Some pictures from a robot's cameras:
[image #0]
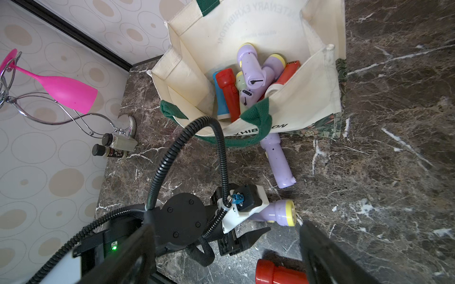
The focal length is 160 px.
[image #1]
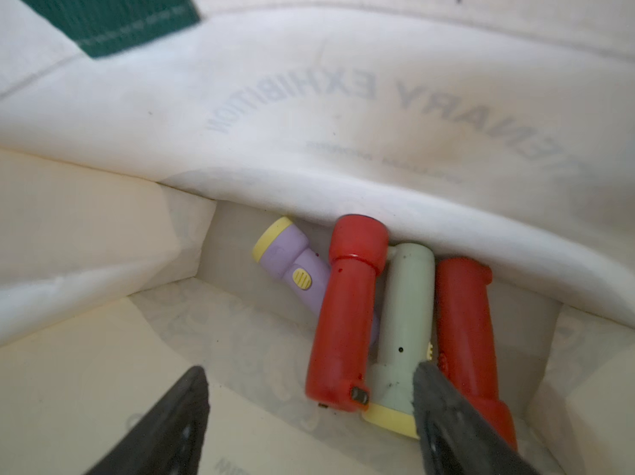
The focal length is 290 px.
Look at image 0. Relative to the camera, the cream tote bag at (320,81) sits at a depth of 17.7 cm.
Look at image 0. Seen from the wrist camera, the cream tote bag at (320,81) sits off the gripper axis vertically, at 6.4 cm up.
